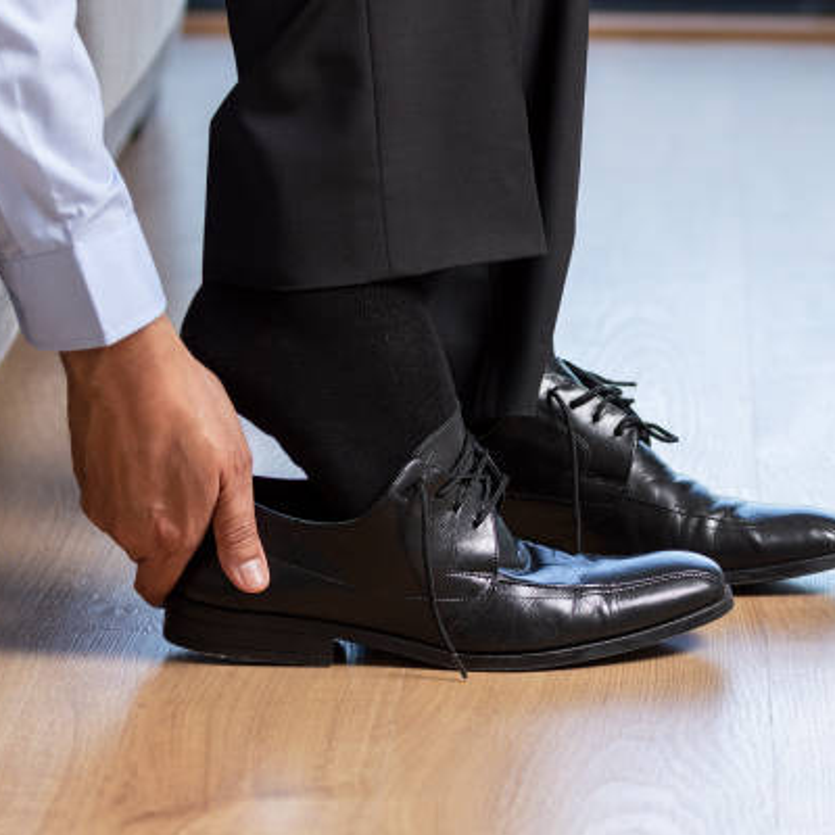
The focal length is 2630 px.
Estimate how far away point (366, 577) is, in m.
1.423
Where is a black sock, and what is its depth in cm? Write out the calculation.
Position in the image: (330, 376)
Edges: (191, 305), (433, 431)
Size in the image = sqrt((433 - 191)**2 + (431 - 305)**2) = 273 px
Actual size ~ 14.7 cm
Distance from the camera = focal length * actual size / size in the image = 2630 * 14.7 / 273 = 141.6 cm
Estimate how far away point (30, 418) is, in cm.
186.0
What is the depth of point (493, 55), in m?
1.405
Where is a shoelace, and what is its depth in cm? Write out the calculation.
Position in the image: (460, 487)
Edges: (462, 677), (474, 443)
Size in the image = sqrt((474 - 462)**2 + (677 - 443)**2) = 234 px
Actual size ~ 12.9 cm
Distance from the camera = focal length * actual size / size in the image = 2630 * 12.9 / 234 = 145.0 cm
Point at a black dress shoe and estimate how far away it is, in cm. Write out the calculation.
Position in the image: (433, 579)
Edges: (186, 575), (729, 591)
Size in the image = sqrt((729 - 186)**2 + (591 - 575)**2) = 543 px
Actual size ~ 29.5 cm
Distance from the camera = focal length * actual size / size in the image = 2630 * 29.5 / 543 = 142.9 cm
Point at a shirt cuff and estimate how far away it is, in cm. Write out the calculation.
Position in the image: (86, 289)
Edges: (13, 305), (157, 272)
Size in the image = sqrt((157 - 13)**2 + (305 - 272)**2) = 148 px
Actual size ~ 7.5 cm
Distance from the camera = focal length * actual size / size in the image = 2630 * 7.5 / 148 = 133.3 cm
